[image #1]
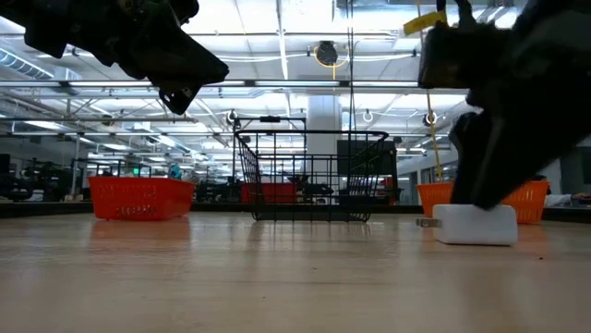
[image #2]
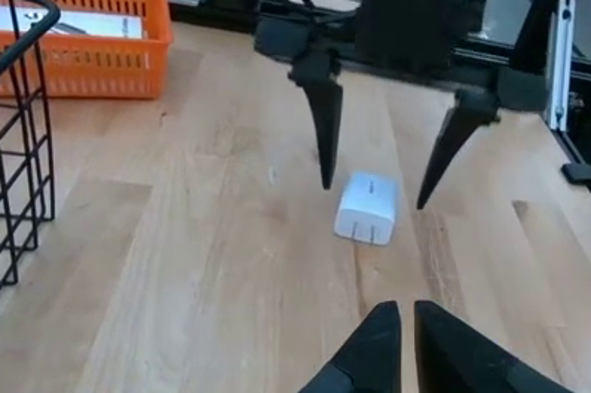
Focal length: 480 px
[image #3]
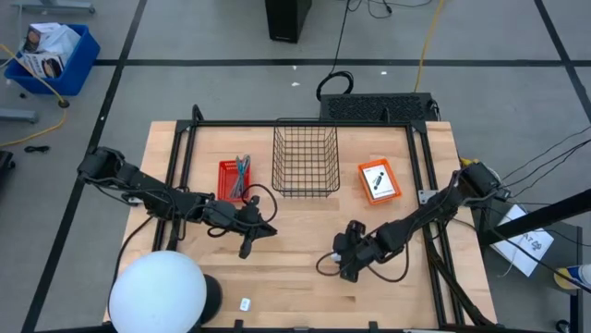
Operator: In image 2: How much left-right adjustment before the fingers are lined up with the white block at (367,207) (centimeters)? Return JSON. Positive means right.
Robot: {"right_cm": -0.5}
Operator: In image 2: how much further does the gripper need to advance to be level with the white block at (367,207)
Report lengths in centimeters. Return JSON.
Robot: {"result_cm": 21.1}
